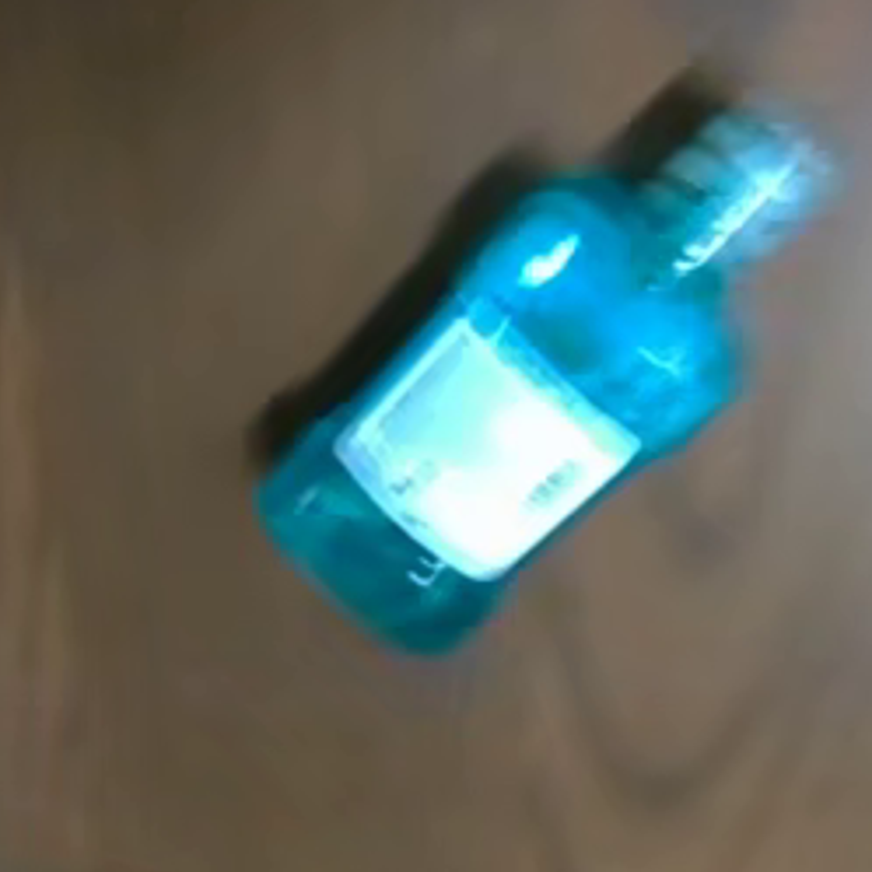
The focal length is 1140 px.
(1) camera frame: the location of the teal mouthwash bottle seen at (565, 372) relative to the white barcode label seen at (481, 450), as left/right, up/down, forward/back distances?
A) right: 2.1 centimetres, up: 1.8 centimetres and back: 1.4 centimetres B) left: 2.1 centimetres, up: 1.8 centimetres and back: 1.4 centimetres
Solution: A
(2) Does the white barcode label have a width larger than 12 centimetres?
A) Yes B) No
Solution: B
